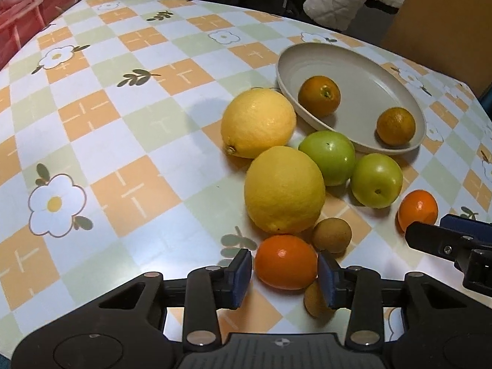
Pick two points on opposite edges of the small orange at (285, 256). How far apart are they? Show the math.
Physical size ≈ 3.4 cm
Opposite edges: (285, 290), (286, 234)
Size in pixels = √((286 − 285)² + (290 − 234)²) = 56 px
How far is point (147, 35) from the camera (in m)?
0.302
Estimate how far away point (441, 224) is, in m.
0.204
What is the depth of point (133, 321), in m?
0.062
